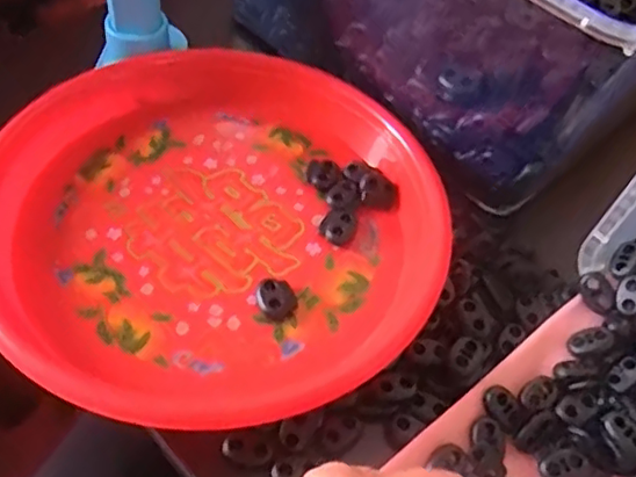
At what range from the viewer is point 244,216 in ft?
1.196

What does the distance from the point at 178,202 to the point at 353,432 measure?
0.498 ft

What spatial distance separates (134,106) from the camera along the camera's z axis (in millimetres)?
404

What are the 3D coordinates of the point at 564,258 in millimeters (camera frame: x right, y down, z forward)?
(132, 11, 378)

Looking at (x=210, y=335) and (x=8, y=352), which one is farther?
(x=210, y=335)

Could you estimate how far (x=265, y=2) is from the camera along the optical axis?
1.412 feet

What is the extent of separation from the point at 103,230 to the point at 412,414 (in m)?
0.181

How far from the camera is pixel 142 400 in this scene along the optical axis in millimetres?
287

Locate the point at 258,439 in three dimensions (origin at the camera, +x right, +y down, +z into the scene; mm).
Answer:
(-26, 88, 297)

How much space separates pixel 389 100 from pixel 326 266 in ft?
0.374

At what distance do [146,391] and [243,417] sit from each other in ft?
0.151

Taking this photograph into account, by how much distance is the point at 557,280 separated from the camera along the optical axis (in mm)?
371

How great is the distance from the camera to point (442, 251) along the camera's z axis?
333mm

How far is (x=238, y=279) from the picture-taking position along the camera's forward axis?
1.115 ft

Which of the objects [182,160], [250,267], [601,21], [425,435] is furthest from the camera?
[182,160]

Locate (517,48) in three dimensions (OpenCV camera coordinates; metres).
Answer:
(0.106, -0.101, 0.372)

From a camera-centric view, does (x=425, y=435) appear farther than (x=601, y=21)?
Yes

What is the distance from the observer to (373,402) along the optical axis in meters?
0.311

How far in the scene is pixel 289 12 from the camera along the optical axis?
0.425 meters

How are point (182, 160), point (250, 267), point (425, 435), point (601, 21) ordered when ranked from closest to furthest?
1. point (601, 21)
2. point (425, 435)
3. point (250, 267)
4. point (182, 160)

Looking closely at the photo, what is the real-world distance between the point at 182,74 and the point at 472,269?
20.5 centimetres

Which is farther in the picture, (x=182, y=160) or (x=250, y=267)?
(x=182, y=160)

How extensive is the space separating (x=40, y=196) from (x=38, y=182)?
0.010m
